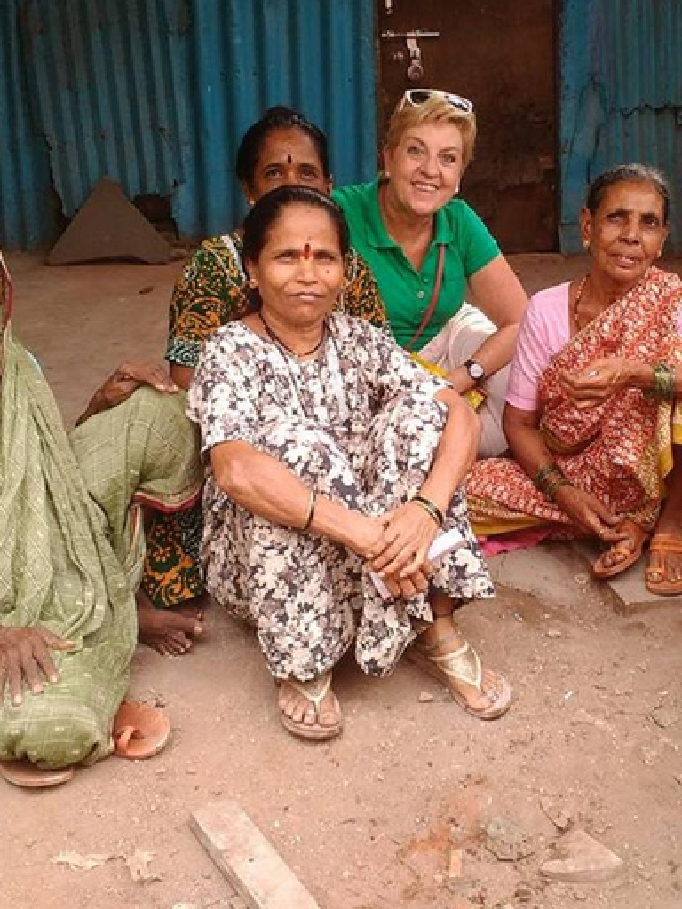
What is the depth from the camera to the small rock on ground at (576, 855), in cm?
261.3
